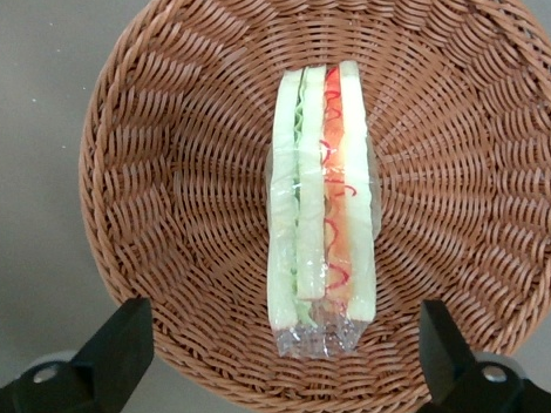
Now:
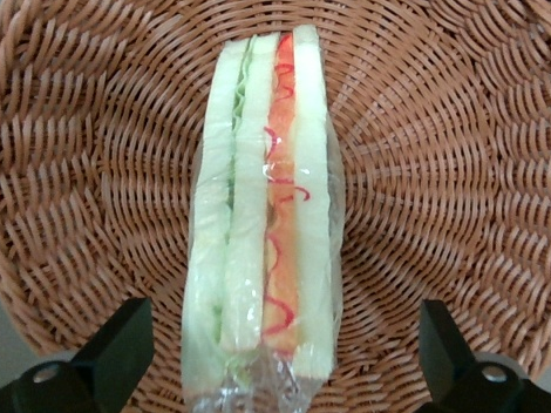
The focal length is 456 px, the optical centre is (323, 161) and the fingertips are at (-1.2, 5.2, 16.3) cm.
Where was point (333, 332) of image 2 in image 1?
[375, 291]
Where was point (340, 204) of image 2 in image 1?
[377, 199]
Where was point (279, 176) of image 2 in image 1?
[333, 177]
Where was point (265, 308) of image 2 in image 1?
[327, 271]
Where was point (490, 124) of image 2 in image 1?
[490, 141]
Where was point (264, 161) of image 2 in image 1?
[321, 165]
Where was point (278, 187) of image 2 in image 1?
[333, 185]
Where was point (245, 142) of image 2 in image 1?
[306, 151]
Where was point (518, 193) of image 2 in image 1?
[511, 196]
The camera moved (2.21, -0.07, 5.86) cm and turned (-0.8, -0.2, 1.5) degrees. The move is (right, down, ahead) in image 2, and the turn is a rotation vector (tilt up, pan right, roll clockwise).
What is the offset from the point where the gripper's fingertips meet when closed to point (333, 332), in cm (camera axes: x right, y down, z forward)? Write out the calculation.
Same point in image 1: (375, 291)
Lens distortion: small
With the camera's turn undone = (375, 291) rotated by (0.8, 0.2, -1.5) degrees = (380, 283)
Disparity in y = 283 - 332 = -49 px
Pixels from centre = 283 - 161 = 122 px
Depth = (focal length * move down - pixels from centre * move ahead) / disparity = (456 * (-0.07) - 122 * 5.86) / (-49) = (-31.92 - 714.92) / (-49) = -746.84 / (-49) = 15.2 cm
Right of the camera = (x - centre x) * depth / focal length = (333 - 323) * 15.2 / 456 = 0.3 cm
Down from the camera = (y - centre y) * depth / focal length = (332 - 161) * 15.2 / 456 = 5.7 cm
From the fingertips = (right, down, depth) - fingertips = (0.3, 5.7, 15.2) - (-1.2, 5.2, 16.3) = (1.5, 0.5, -1.1) cm
Would closing now pinch that exact spot? yes
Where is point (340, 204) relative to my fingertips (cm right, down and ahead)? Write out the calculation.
Same point in image 1: (377, 199)
Lens distortion: small
With the camera's turn undone = (377, 199) rotated by (0.8, 0.2, -1.5) degrees = (379, 191)
Disparity in x = 379 - 340 = 39 px
Pixels from centre = 379 - 323 = 56 px
Depth = (focal length * move right - pixels from centre * move ahead) / disparity = (456 * 2.21 - 56 * 5.86) / 39 = (1007.76 - 328.16) / 39 = 679.6 / 39 = 17.4 cm
Right of the camera = (x - centre x) * depth / focal length = (340 - 323) * 17.4 / 456 = 0.6 cm
Down from the camera = (y - centre y) * depth / focal length = (204 - 161) * 17.4 / 456 = 1.6 cm
From the fingertips = (right, down, depth) - fingertips = (0.6, 1.6, 17.4) - (-1.2, 5.2, 16.3) = (1.8, -3.6, 1.1) cm
Would closing now pinch that exact spot? no
